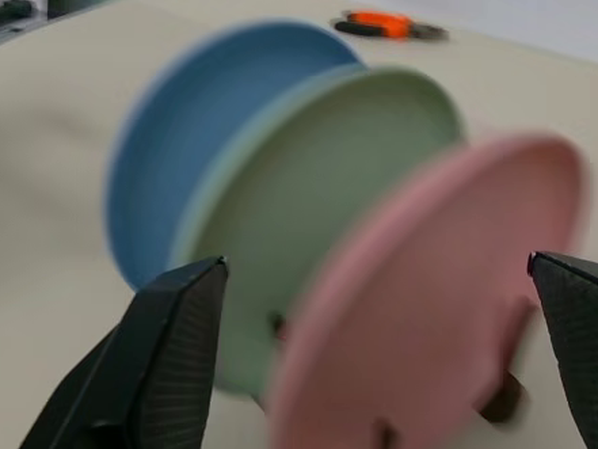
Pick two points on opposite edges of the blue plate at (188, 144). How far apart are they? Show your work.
Real span ≈ 14.3 cm
Opposite edges: (107, 228), (306, 25)
Span in pixels = √((306 - 107)² + (228 - 25)²) = 284 px
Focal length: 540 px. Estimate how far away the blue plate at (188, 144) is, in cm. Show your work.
Depth = focal length · real span / span in pixels = 540 · 14.3 / 284 = 27.2 cm
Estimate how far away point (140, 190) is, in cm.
26.1
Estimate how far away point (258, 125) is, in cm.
19.5
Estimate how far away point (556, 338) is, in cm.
9.7
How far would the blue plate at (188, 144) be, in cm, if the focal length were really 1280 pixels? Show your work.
Depth = focal length · real span / span in pixels = 1280 · 14.3 / 284 = 64.5 cm
